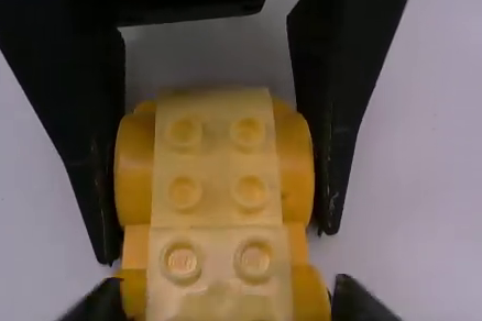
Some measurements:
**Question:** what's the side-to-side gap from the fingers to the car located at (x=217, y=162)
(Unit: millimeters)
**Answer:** left: 3

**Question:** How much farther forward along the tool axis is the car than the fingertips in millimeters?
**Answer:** 26

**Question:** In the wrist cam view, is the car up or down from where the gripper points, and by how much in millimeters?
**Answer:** up: 21

